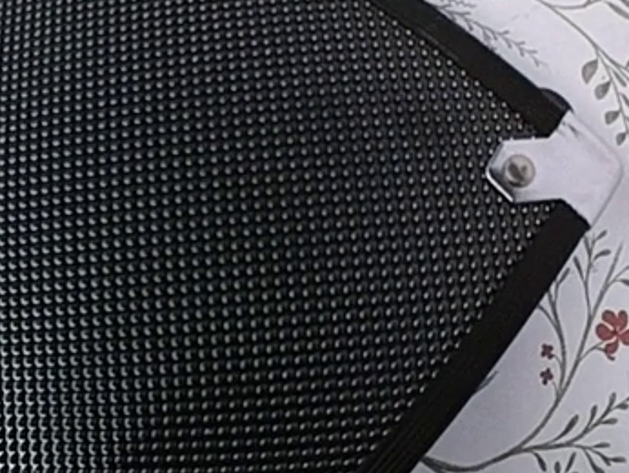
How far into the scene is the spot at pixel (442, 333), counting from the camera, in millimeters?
98
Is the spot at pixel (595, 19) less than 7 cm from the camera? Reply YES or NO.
NO
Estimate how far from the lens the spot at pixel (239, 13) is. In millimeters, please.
108
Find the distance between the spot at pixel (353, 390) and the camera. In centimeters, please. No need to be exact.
10
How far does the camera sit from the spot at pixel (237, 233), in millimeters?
100
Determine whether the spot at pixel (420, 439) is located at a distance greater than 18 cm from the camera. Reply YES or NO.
NO
